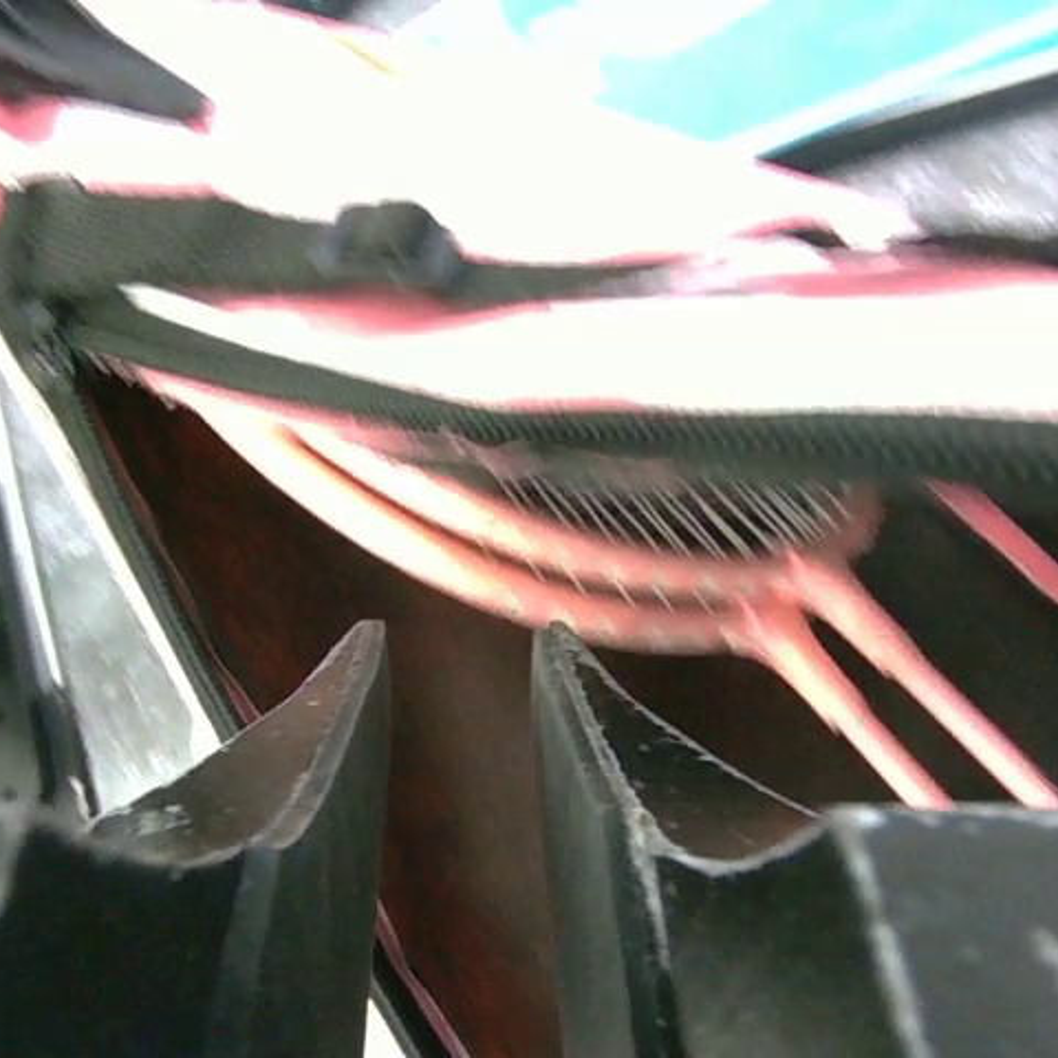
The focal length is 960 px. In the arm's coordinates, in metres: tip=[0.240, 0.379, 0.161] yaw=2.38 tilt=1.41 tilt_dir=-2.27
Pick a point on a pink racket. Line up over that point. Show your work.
Pink racket: at (525, 538)
Where the gripper would land: (668, 824)
Offset right in the image ≈ 0.008 m (measured parallel to the ground, though from here the point appears left of the landing spot)
Offset up in the image ≈ 0.021 m
Image right, in the arm's axes = (cos(yaw), sin(yaw)) = (cos(2.38), sin(2.38)) = (-0.724, 0.690)
Image up, in the arm's axes = (-sin(yaw), cos(yaw)) = (-0.690, -0.724)
Move = offset right × image right + offset up × image up = 0.008 × (-0.724, 0.690) + 0.021 × (-0.690, -0.724) = (-0.020, -0.010) m
Goal = tip + move = (0.240, 0.379) + (-0.020, -0.010) = (0.220, 0.369) m
Length of the move = √((-0.020)² + (-0.010)²) = 0.022 m
Lined up to begin with (within 0.02 m)? 0.022 ≥ 0.02, so no
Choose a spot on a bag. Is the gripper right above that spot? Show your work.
Bag: at (439, 331)
Where the gripper would land: (668, 824)
Offset right in the image ≈ 0.010 m (measured parallel to the ground, though from here the point appears left of the landing spot)
Offset up in the image ≈ 0.034 m
Image right, in the arm's axes = (cos(yaw), sin(yaw)) = (cos(2.38), sin(2.38)) = (-0.724, 0.690)
Image up, in the arm's axes = (-sin(yaw), cos(yaw)) = (-0.690, -0.724)
Move = offset right × image right + offset up × image up = 0.010 × (-0.724, 0.690) + 0.034 × (-0.690, -0.724) = (-0.031, -0.018) m
Goal = tip + move = (0.240, 0.379) + (-0.031, -0.018) = (0.209, 0.361) m
Length of the move = √((-0.031)² + (-0.018)²) = 0.036 m
Lined up (within 0.02 m)? 0.036 ≥ 0.02, so no
